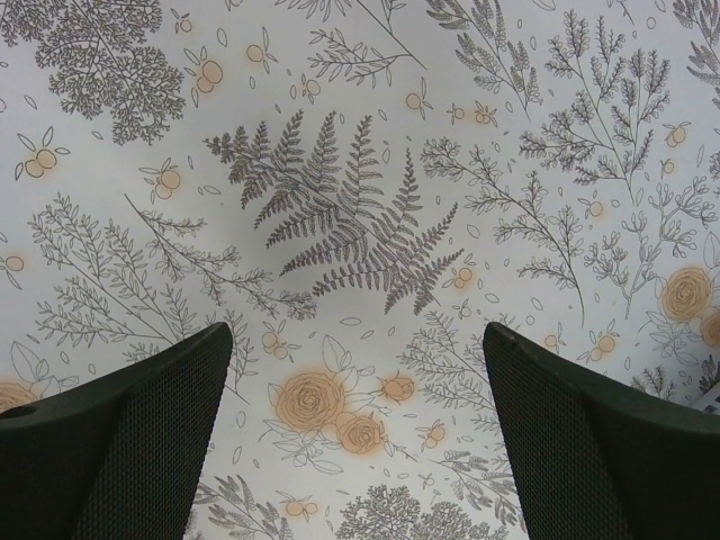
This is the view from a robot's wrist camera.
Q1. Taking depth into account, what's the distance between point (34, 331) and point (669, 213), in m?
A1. 0.392 m.

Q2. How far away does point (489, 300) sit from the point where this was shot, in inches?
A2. 11.0 in.

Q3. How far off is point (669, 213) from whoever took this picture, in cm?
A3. 28.6 cm.

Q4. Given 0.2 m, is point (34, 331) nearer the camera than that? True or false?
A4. False.

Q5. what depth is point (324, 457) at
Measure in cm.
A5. 28.6 cm.

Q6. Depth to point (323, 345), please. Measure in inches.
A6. 10.6 in.

